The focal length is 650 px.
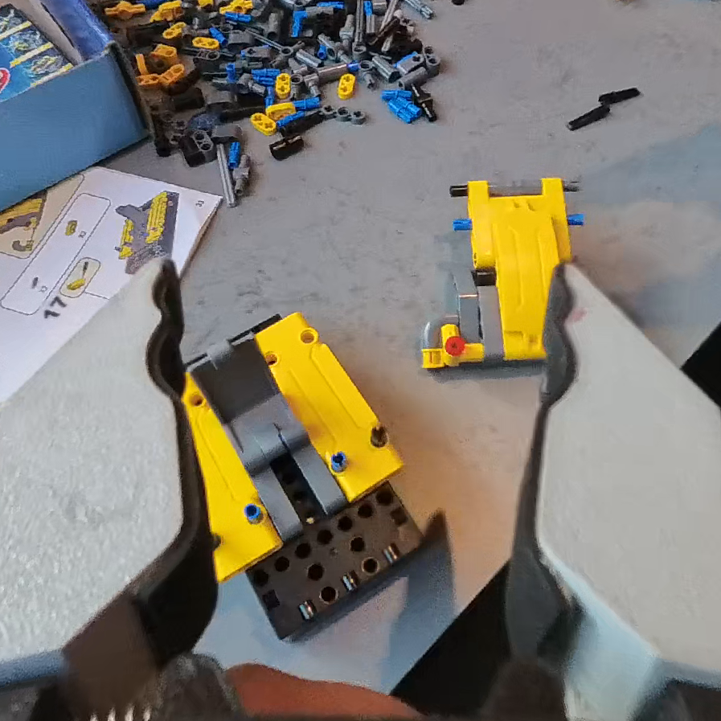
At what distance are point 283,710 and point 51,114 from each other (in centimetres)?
28.2

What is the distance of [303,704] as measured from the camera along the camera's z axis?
3.95 inches

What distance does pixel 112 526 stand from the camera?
0.247ft

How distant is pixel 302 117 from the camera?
13.06 inches

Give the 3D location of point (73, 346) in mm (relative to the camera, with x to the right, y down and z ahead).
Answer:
(-46, -3, 103)

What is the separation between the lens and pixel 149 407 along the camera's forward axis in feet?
0.301

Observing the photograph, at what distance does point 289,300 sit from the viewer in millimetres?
292

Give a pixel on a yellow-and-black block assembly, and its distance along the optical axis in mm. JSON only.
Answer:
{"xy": [304, 461], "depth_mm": 226}

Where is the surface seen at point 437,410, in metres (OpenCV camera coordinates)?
(0.031, 0.019, 0.267)

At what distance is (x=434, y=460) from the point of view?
258 mm

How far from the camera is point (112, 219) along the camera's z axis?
0.311 metres

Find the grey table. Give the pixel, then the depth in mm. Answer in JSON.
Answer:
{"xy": [680, 69], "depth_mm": 344}

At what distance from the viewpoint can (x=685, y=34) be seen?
0.355 meters
